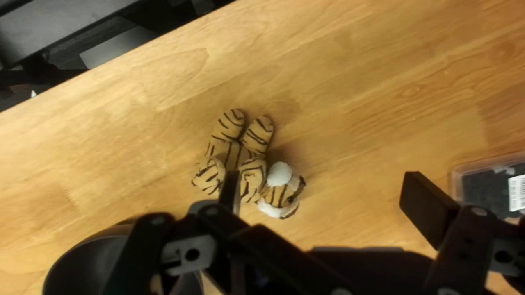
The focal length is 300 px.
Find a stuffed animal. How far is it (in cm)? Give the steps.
Pixel: (270, 189)
Opposite edges: (208, 145), (302, 177)
Size in pixels = √((302 − 208)² + (177 − 145)²) = 99 px
Real size ≈ 11.2 cm
Distance from the camera = focal length × real size / size in pixels = 300 × 11.2 / 99 = 33.9 cm
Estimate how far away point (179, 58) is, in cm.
33.2
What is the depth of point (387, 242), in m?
0.422
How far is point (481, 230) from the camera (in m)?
0.099
